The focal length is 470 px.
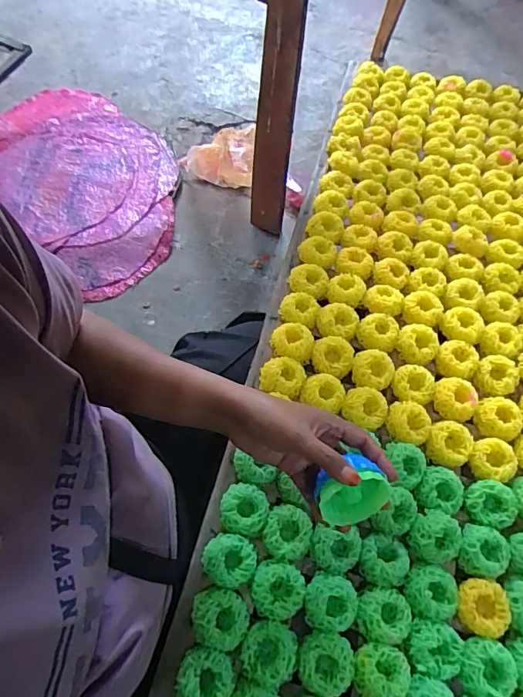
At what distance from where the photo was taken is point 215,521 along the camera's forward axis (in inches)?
19.32

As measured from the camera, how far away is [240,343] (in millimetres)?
691

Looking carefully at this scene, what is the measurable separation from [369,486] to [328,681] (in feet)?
0.591

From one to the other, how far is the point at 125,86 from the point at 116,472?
43.67 inches

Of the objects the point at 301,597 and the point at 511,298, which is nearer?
the point at 301,597

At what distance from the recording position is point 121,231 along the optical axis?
0.973m

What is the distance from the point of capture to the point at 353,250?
0.658 metres

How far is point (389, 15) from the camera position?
119.1cm

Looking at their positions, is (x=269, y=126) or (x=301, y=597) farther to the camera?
(x=269, y=126)

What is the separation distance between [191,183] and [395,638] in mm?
947

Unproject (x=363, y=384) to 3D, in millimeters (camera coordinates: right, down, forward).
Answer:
(123, 43, 565)

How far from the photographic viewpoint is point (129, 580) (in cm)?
42.5

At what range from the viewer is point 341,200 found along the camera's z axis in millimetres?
714

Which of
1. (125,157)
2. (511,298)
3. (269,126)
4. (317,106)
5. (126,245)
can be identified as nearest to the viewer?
(511,298)

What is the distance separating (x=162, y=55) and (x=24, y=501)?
4.326ft

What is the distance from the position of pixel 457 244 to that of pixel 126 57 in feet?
3.501

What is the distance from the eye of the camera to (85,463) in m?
0.344

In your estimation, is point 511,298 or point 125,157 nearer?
point 511,298

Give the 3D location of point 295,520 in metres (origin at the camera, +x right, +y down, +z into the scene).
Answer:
(0.035, 0.175, 0.480)

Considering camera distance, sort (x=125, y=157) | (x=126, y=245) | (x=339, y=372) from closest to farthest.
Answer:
(x=339, y=372)
(x=126, y=245)
(x=125, y=157)

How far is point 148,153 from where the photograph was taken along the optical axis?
108.5cm

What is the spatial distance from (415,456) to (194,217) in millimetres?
727

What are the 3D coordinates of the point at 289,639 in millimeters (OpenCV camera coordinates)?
(26, 268, 433)
